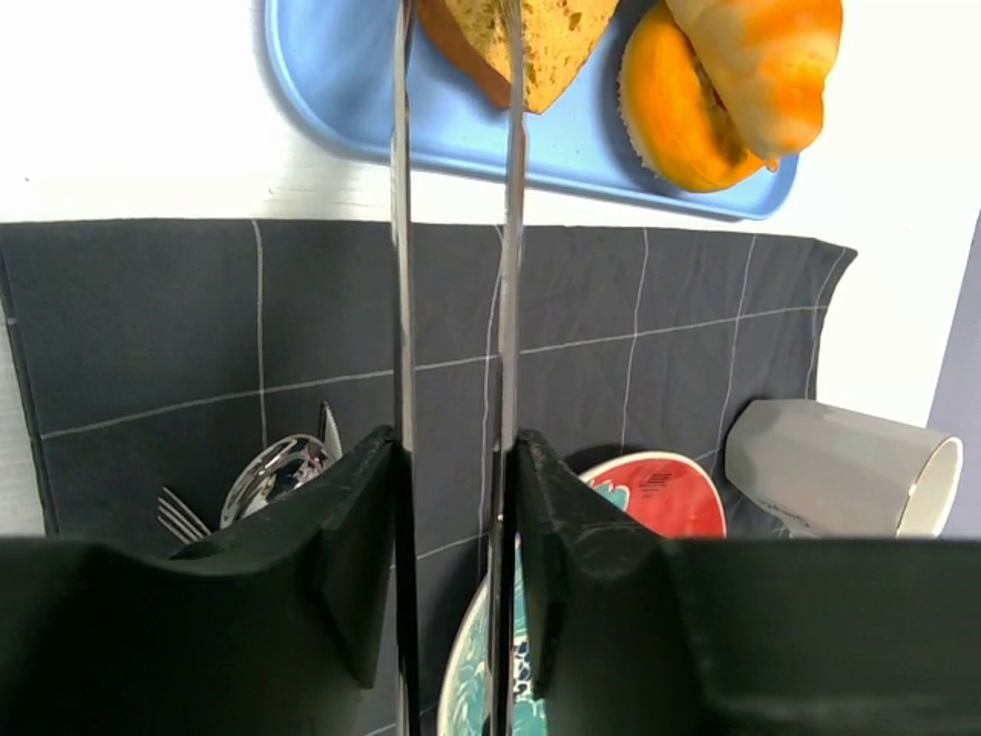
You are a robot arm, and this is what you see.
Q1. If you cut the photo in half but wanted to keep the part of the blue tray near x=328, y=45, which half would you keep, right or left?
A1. Left.

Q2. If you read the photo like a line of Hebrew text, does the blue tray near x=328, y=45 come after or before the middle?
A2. After.

